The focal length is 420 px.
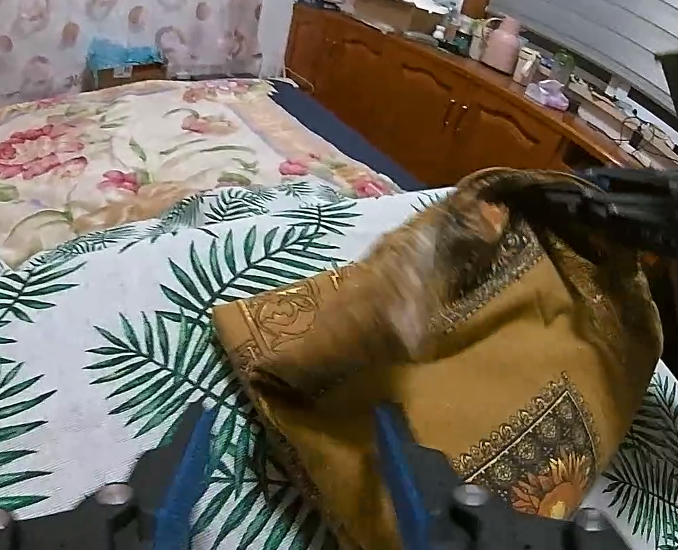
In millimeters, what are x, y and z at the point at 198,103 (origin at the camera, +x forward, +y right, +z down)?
(1091, -385, -495)

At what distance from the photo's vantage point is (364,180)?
0.93 meters

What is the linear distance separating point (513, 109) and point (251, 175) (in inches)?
36.69

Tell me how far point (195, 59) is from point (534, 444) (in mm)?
2061

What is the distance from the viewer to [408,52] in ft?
4.89

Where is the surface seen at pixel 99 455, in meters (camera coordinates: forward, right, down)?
(0.140, -0.096, 0.072)

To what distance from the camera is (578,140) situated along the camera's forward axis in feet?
3.67

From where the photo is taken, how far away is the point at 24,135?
0.80m

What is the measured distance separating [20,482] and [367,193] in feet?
2.72

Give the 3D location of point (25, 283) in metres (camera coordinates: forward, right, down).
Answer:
(0.188, -0.172, 0.001)

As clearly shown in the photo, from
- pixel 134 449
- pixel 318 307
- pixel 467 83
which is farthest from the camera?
pixel 467 83

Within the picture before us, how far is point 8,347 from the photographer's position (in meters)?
0.16

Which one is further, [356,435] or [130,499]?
[356,435]

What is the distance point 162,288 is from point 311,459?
0.407ft

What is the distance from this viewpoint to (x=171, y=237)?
9.63 inches

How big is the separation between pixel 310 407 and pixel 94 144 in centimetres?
92.6

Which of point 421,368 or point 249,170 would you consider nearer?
point 421,368

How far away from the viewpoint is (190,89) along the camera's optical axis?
1.17 metres

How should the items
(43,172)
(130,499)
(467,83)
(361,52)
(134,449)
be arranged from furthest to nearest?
(361,52)
(467,83)
(43,172)
(134,449)
(130,499)

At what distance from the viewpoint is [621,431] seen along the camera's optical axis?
18.5 cm

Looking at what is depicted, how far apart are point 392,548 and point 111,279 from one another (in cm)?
19.1

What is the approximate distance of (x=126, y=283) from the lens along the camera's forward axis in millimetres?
210

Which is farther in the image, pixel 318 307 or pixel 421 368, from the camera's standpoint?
pixel 318 307
